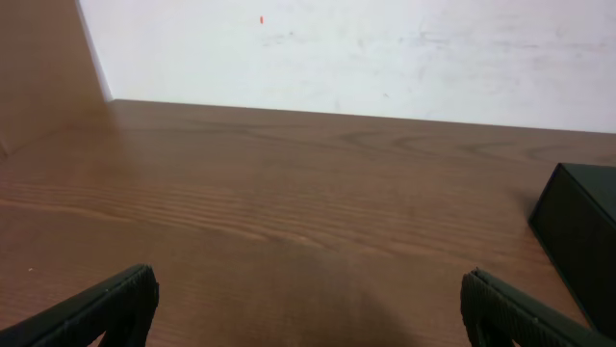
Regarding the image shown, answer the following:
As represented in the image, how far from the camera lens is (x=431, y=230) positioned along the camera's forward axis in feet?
1.14

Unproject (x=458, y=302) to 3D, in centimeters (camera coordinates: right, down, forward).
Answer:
(13.1, 11.3, 27.4)

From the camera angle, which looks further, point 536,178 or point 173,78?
point 173,78

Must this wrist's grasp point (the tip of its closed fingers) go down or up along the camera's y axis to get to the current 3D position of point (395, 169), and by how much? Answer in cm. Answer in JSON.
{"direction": "up", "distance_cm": 4.1}

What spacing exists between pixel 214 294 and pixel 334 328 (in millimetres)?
111

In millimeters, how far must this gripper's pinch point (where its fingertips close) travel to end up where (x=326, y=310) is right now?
193

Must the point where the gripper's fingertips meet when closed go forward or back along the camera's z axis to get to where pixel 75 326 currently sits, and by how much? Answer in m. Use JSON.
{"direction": "back", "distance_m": 0.031}

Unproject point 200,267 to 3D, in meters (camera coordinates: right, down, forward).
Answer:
(-0.107, 0.092, 0.305)

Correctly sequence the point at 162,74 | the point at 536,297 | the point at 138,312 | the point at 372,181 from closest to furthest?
the point at 138,312, the point at 536,297, the point at 372,181, the point at 162,74

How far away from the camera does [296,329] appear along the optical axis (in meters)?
0.25

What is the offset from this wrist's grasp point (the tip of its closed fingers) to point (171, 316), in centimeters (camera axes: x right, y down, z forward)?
(-11.6, 8.7, 16.7)

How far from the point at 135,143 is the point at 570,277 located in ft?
1.97

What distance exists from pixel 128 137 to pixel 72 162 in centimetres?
9.4

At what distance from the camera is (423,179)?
43.2 cm

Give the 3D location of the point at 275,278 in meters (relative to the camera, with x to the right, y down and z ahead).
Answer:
(-0.032, 0.098, 0.296)

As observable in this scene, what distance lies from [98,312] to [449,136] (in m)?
0.56

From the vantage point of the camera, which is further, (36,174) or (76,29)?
(76,29)

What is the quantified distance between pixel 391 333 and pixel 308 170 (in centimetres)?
25.2

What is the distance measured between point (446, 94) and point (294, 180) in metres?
0.34

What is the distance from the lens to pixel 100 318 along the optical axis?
71mm

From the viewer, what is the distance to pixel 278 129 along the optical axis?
1.851ft

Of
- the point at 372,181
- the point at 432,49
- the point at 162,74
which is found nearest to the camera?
the point at 372,181

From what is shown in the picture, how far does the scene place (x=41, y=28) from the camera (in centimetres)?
53.1

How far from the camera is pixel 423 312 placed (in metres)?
0.27

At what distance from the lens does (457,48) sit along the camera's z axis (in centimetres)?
51.8

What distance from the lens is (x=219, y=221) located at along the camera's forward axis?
36.1 cm

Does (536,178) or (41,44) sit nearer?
(536,178)
